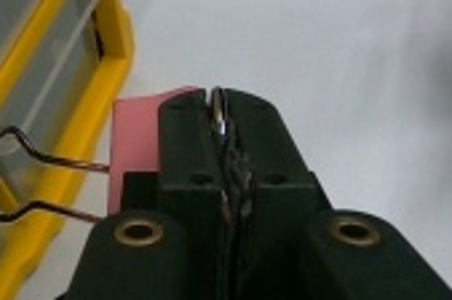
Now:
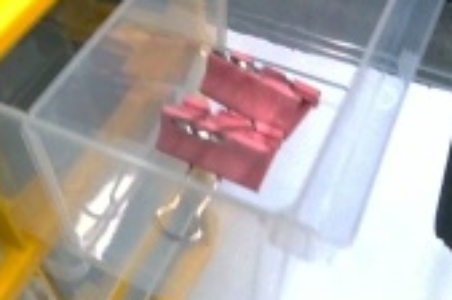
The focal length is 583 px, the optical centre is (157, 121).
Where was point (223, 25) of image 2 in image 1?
out of view
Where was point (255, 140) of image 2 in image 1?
out of view
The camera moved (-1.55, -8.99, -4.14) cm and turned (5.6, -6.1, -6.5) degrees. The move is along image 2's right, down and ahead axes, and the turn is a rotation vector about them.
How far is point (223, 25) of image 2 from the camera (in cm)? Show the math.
In image 1: out of view, so can't triangulate
Depth by eye ≈ 23.9 cm
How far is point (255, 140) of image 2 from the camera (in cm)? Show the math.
In image 1: out of view, so can't triangulate
Depth by eye ≈ 20.6 cm
